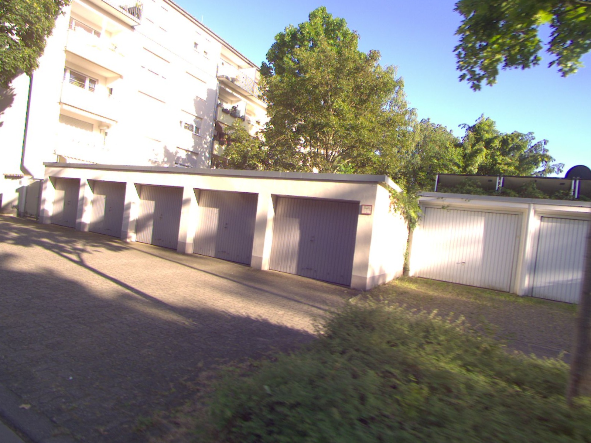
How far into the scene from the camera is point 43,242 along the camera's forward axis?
33.5 ft

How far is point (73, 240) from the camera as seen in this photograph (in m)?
11.4

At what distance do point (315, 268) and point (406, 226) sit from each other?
334 centimetres

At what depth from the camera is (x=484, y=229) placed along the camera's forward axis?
1030 cm

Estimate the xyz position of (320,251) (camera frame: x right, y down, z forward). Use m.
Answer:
(0.61, 0.72, 8.93)

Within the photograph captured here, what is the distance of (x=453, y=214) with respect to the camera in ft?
35.1

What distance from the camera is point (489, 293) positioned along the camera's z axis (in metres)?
9.41

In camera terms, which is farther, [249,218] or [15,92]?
[15,92]

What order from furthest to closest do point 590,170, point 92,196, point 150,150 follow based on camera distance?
point 150,150 > point 92,196 > point 590,170

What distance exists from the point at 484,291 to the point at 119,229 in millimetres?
11968

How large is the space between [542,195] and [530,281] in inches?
89.2

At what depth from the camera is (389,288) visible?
330 inches

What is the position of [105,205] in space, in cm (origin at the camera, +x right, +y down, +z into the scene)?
(-702, -55, 1364)

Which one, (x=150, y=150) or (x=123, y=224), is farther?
(x=150, y=150)

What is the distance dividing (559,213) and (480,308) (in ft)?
13.1

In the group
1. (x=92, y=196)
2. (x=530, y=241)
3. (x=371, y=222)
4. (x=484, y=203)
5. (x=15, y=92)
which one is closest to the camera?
(x=371, y=222)

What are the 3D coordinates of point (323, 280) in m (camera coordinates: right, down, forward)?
(0.67, 1.39, 8.81)

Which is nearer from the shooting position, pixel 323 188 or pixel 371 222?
pixel 371 222

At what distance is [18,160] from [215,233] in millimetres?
17460

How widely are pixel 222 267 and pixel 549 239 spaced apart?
860cm

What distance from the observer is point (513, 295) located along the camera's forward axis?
9443 millimetres

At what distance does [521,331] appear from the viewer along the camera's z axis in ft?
20.0

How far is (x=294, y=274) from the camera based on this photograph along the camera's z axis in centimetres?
922
